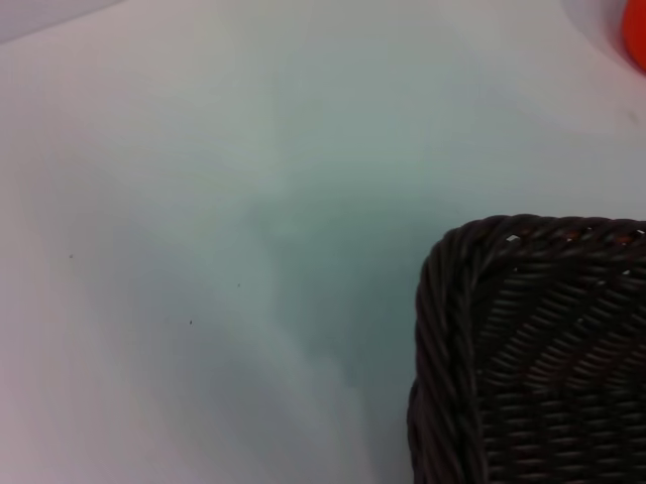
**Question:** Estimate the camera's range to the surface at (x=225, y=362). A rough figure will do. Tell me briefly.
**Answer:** Somewhere near 26 centimetres.

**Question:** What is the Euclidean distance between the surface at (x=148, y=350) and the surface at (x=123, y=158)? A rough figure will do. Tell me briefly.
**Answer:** The distance is about 10 centimetres.

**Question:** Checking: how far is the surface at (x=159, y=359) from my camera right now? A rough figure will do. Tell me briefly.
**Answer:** 26 centimetres or so.

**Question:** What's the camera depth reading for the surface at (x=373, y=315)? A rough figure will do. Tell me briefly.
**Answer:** Roughly 29 centimetres.

